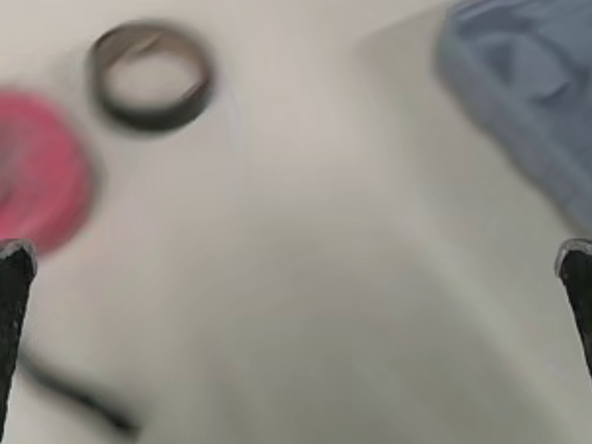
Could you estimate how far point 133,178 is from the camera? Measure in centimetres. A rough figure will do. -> 24 centimetres
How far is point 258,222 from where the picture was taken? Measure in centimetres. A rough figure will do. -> 24 centimetres
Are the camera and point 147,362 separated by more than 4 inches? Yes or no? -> Yes
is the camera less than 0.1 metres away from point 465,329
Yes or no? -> No
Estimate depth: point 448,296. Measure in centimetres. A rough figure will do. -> 24 centimetres
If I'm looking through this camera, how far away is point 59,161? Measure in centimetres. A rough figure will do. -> 22 centimetres
